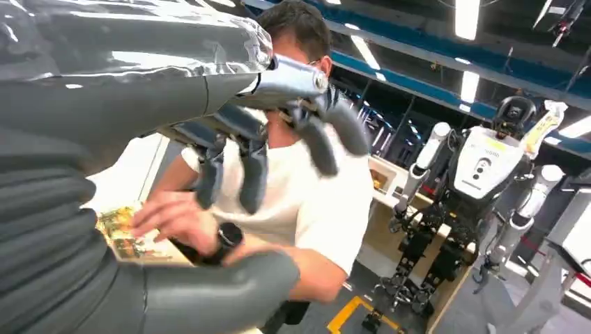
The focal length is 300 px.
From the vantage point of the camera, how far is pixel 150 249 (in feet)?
1.695

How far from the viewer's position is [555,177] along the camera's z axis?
1.485 metres

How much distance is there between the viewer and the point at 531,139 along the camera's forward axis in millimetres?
1506

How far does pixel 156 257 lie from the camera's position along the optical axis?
0.506 metres

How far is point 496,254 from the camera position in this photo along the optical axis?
1.602 metres

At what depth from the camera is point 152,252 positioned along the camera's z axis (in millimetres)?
510

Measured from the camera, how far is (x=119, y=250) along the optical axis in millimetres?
477
